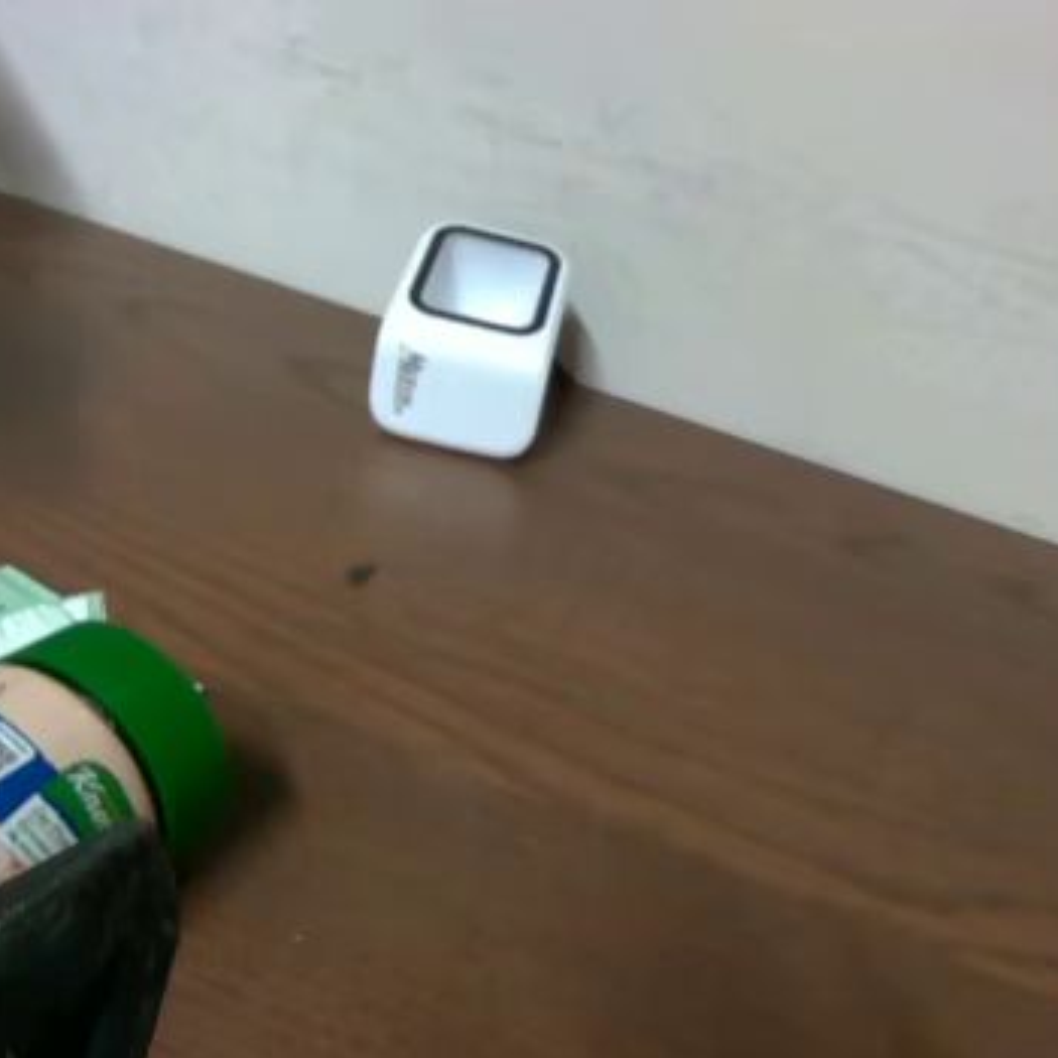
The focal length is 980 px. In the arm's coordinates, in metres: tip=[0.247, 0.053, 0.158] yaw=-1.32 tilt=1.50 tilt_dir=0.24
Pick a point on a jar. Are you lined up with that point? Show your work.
Jar: at (64, 745)
Going straight down, the gripper lands: below the image
Error right in the image ~ -0.115 m
Error up in the image ~ 0.104 m
Image right, in the arm's axes = (cos(yaw), sin(yaw)) = (cos(-1.32), sin(-1.32)) = (0.248, -0.969)
Image up, in the arm's axes = (-sin(yaw), cos(yaw)) = (0.969, 0.248)
Move = error right * image right + error up * image up = -0.115 * (0.248, -0.969) + 0.104 * (0.969, 0.248) = (0.072, 0.137) m
Goal = tip + move = (0.247, 0.053) + (0.072, 0.137) = (0.319, 0.190) m
Distance to move = sqrt(0.072**2 + 0.137**2) = 0.155 m
Lined up (within 0.02 m)? 0.155 >= 0.02, so no
